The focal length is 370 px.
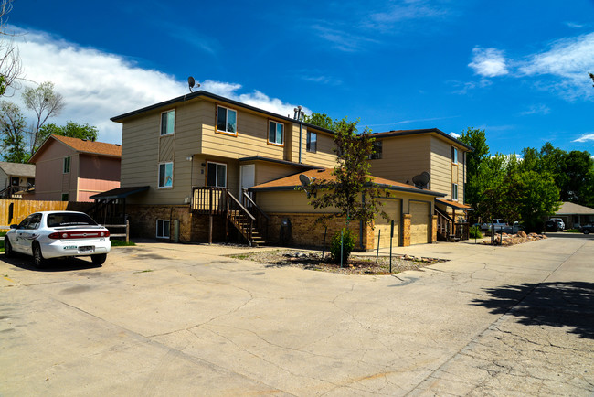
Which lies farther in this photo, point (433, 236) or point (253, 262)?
point (433, 236)

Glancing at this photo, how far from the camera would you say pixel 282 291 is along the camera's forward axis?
8.66 meters

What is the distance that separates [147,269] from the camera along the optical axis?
11.0 meters

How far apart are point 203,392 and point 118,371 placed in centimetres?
119

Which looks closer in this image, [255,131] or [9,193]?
[255,131]

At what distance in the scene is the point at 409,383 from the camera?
13.3 ft

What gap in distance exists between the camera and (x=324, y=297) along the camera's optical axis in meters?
8.12

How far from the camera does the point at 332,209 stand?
17781 millimetres

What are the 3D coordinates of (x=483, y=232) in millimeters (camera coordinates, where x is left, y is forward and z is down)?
(-20252, 40562, 3714)

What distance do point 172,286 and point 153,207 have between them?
14.1 metres

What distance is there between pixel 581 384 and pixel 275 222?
53.9ft

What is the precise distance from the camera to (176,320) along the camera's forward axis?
6.30 m

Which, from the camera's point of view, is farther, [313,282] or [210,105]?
[210,105]

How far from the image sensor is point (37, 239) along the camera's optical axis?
10.6 meters

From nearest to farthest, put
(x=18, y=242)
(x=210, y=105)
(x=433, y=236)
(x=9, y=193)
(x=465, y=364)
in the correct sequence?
1. (x=465, y=364)
2. (x=18, y=242)
3. (x=210, y=105)
4. (x=433, y=236)
5. (x=9, y=193)

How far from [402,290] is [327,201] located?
15.9 ft

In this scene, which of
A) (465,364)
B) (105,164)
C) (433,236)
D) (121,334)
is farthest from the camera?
(105,164)

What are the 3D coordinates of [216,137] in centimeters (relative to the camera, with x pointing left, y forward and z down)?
(426, 1973, -320)

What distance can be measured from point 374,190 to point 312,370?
970 cm

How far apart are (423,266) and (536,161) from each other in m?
54.7

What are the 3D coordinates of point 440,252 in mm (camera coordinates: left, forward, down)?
(-6800, 17797, 2542)

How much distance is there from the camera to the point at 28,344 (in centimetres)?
507

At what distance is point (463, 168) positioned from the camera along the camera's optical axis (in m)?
31.7
